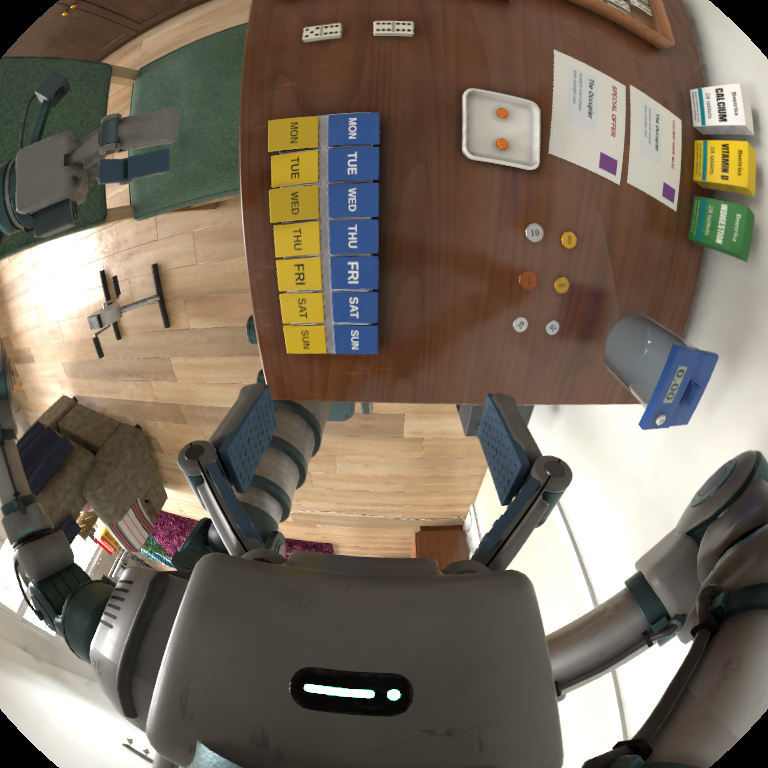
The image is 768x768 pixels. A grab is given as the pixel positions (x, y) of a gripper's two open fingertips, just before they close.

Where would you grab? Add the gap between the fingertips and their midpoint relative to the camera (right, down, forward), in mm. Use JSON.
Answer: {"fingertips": [[322, 46], [323, 22]], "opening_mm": 42, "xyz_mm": [-69, -395, 170]}

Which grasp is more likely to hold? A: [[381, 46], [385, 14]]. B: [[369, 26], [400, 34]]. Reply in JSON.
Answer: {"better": "A", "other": "finger_hits_object"}

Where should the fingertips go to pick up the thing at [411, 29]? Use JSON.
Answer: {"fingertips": [[392, 42], [393, 18]]}

